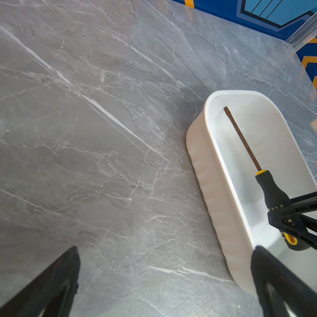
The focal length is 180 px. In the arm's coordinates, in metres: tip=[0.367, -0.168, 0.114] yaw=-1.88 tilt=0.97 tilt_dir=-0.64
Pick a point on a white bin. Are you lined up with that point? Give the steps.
White bin: pixel (213, 197)
Spot straight below the gripper: (123, 251)
Offset right in the picture ≈ 0.095 m
Offset up in the picture ≈ 0.054 m
Picture right, in the arm's axes = (cos(yaw), sin(yaw)) = (cos(-1.88), sin(-1.88)) = (-0.304, -0.953)
Picture up, in the arm's axes = (-sin(yaw), cos(yaw)) = (0.953, -0.304)
Move = offset right * picture right + offset up * picture up = 0.095 * (-0.304, -0.953) + 0.054 * (0.953, -0.304) = (0.023, -0.107) m
Goal = tip + move = (0.367, -0.168) + (0.023, -0.107) = (0.390, -0.275) m
Length of the move = sqrt(0.023^2 + (-0.107)^2) = 0.109 m
Lined up (within 0.02 m)? 0.109 >= 0.02, so no
